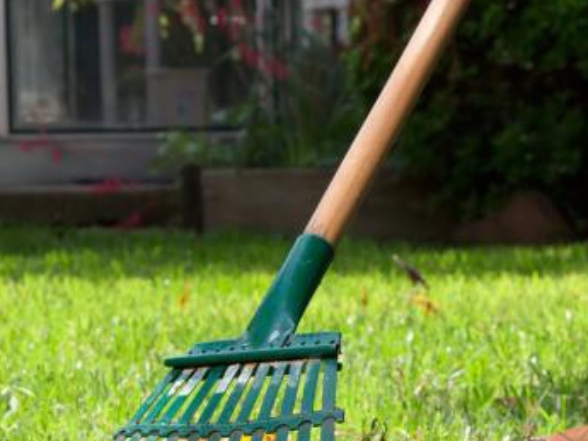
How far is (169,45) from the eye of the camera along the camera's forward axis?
8.18m

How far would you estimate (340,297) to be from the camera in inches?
163

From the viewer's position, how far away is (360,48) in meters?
6.13

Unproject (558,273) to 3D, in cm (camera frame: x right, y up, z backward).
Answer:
(75, -15, -470)

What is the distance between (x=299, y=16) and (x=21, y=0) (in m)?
1.35

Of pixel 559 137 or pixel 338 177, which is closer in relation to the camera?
pixel 338 177

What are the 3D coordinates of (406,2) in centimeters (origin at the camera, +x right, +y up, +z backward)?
(40, 78, -599)

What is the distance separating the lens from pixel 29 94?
817 centimetres

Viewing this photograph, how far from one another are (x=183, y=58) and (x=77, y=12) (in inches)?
22.2

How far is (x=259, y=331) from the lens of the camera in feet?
7.00

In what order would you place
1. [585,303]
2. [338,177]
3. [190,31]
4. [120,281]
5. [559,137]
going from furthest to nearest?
[190,31], [559,137], [120,281], [585,303], [338,177]

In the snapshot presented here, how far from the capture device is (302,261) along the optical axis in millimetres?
2159

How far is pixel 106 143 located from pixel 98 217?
741 mm

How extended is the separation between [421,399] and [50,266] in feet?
8.79

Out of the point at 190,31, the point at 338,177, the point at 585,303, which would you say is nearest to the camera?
the point at 338,177

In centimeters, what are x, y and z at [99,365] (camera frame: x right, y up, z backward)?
(-36, -27, -315)

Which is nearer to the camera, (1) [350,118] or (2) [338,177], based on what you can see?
(2) [338,177]

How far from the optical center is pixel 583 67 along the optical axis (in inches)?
226

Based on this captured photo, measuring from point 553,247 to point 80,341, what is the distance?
237 centimetres

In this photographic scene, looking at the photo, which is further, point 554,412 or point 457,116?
point 457,116

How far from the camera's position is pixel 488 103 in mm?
5988

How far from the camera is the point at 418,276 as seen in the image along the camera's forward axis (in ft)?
14.5

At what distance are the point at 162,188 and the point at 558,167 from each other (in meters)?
2.26
